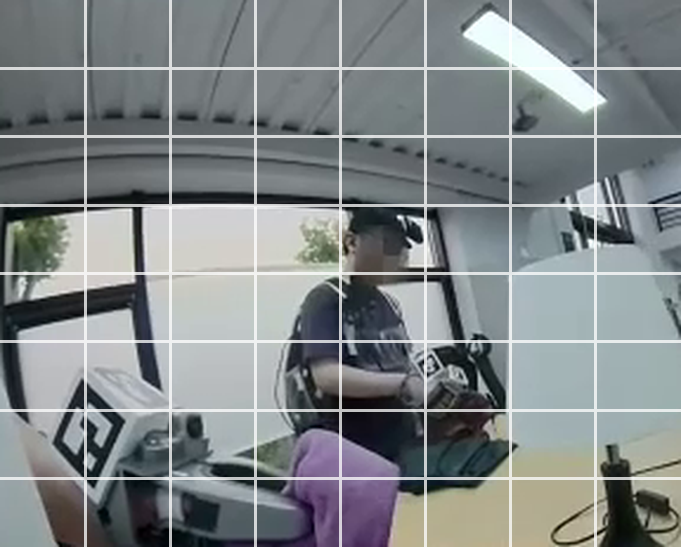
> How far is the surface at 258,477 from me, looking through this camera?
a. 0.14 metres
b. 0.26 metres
b. 0.26 metres
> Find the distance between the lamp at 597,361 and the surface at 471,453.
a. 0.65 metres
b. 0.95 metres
a. 0.65 metres
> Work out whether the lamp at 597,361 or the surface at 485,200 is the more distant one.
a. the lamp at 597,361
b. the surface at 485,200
b. the surface at 485,200
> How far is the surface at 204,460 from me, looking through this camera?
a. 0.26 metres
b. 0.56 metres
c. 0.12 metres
a. 0.26 metres
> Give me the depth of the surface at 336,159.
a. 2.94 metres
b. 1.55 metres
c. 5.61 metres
a. 2.94 metres
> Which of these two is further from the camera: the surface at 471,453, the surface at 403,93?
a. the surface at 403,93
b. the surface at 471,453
a. the surface at 403,93
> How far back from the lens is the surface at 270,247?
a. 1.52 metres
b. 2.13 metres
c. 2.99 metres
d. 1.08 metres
c. 2.99 metres
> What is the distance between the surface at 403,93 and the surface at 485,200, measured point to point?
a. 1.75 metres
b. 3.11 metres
a. 1.75 metres
